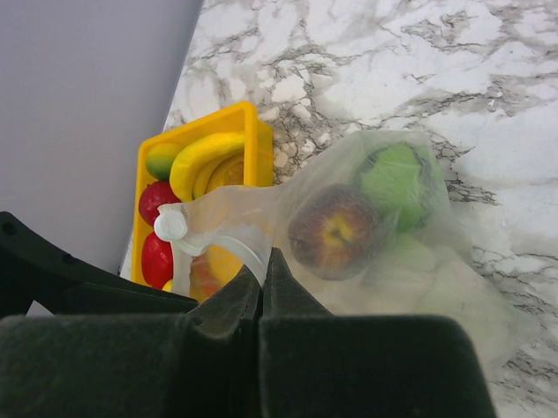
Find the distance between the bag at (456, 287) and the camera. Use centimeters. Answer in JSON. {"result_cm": 29.9}
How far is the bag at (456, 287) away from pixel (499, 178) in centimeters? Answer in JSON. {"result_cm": 10.6}
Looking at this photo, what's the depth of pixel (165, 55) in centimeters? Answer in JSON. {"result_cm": 66.0}
